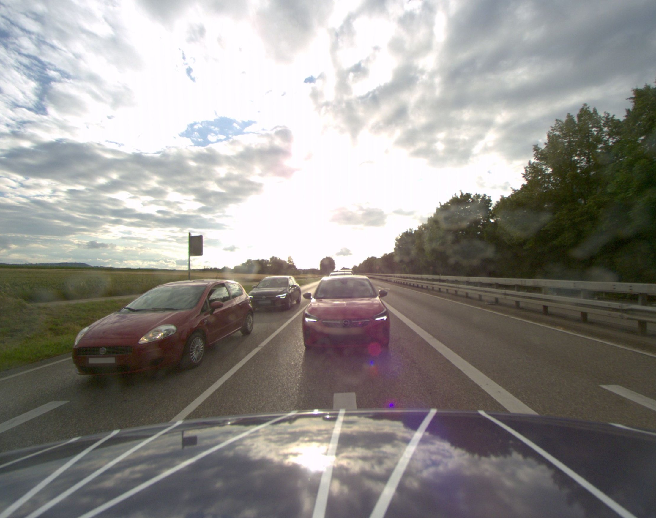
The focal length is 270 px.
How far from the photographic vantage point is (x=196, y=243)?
1373 centimetres

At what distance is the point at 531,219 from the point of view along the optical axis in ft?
68.7

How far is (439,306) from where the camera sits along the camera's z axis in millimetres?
11738

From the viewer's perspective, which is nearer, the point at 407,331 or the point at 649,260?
the point at 407,331

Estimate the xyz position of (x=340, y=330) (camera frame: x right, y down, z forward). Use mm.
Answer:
(220, 1251, 4630)

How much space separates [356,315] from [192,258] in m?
11.5

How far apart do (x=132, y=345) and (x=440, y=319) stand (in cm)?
810

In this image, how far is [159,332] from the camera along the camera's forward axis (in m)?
4.26

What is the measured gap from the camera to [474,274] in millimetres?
37536

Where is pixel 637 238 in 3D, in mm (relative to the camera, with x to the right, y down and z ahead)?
(18752, -1233, 15452)

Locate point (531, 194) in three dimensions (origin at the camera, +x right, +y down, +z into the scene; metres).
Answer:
(16.25, -5.04, 20.98)

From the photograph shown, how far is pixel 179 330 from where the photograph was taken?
442cm

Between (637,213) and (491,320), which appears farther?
(637,213)

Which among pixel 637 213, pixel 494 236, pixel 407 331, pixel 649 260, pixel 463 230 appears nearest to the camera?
pixel 407 331

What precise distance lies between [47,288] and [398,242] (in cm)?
6900

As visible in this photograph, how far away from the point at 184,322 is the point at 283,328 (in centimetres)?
391

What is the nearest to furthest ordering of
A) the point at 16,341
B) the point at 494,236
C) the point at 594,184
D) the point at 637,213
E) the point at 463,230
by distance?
the point at 16,341 < the point at 637,213 < the point at 594,184 < the point at 494,236 < the point at 463,230

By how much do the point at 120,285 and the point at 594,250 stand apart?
3331cm

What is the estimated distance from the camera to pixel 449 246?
38483mm

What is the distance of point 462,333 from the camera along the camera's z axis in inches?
263

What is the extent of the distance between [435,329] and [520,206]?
19906 mm

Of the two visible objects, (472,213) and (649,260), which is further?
(472,213)

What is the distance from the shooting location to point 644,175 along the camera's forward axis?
12.8m
